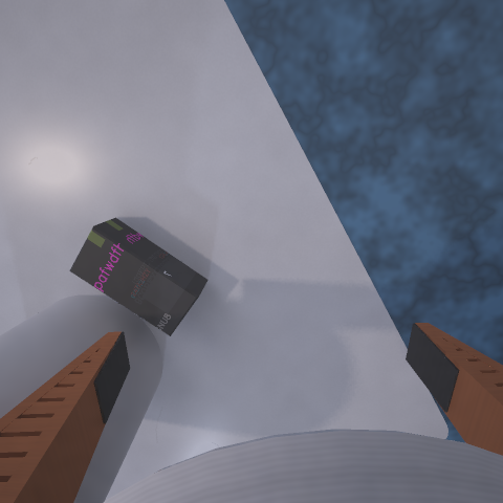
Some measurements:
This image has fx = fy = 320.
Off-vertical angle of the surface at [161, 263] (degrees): 0
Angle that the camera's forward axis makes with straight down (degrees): 17
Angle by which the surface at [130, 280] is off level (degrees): 0
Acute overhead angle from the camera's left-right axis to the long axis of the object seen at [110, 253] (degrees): 35
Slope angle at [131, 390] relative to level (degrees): 88
